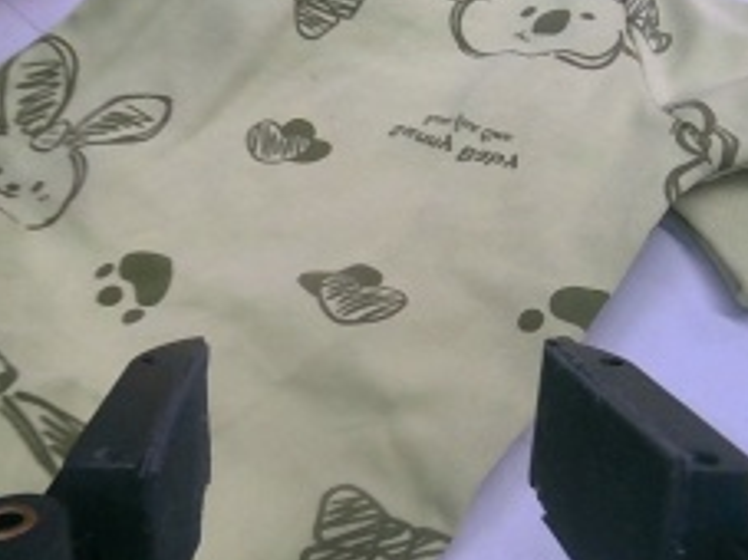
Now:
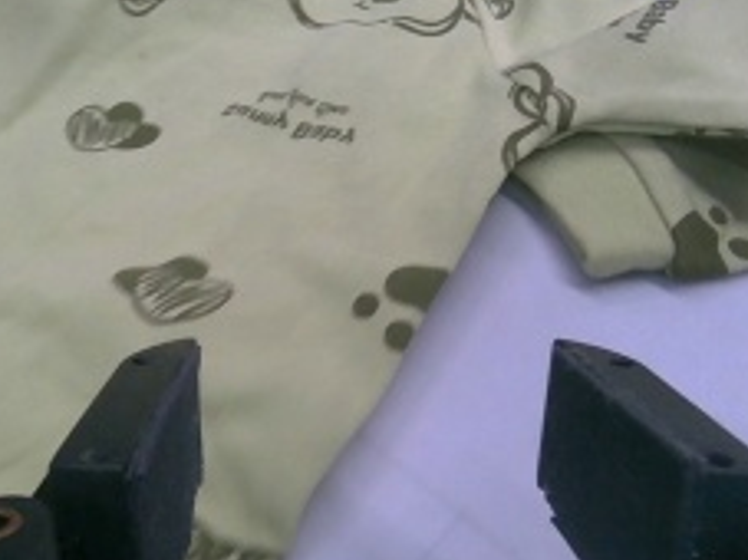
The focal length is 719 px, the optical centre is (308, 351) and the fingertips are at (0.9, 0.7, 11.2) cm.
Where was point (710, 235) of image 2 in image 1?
out of view
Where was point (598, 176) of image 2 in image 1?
out of view
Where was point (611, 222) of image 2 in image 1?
out of view
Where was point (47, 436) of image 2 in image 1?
[243, 414]
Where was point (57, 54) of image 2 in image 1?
[238, 72]
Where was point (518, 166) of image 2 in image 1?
[679, 199]
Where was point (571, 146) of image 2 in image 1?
[731, 183]
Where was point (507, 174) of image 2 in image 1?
[668, 207]
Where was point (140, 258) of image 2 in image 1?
[319, 264]
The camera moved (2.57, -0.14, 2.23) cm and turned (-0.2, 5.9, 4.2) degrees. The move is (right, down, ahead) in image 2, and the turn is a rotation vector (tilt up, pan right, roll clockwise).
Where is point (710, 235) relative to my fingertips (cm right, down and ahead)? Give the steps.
In image 1: out of view, so can't triangulate
Depth by eye ≈ 18.4 cm
Right of the camera = (x - centre x) * depth / focal length = (710 - 308) * 18.4 / 719 = 10.3 cm
Down from the camera = (y - centre y) * depth / focal length = (235 - 351) * 18.4 / 719 = -3.0 cm
Offset = (right, down, depth) - fingertips = (10.3, -3.0, 18.4) - (0.9, 0.7, 11.2) = (9.4, -3.7, 7.2) cm
If I closed now, would that point be between the fingertips? no
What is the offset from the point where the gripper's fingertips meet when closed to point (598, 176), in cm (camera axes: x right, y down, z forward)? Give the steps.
In image 1: out of view, so can't triangulate
Depth by eye ≈ 19.5 cm
Right of the camera = (x - centre x) * depth / focal length = (598 - 308) * 19.5 / 719 = 7.9 cm
Down from the camera = (y - centre y) * depth / focal length = (176 - 351) * 19.5 / 719 = -4.7 cm
Offset = (right, down, depth) - fingertips = (7.9, -4.7, 19.5) - (0.9, 0.7, 11.2) = (7.0, -5.4, 8.3) cm
If I closed now, would that point be between the fingertips? no
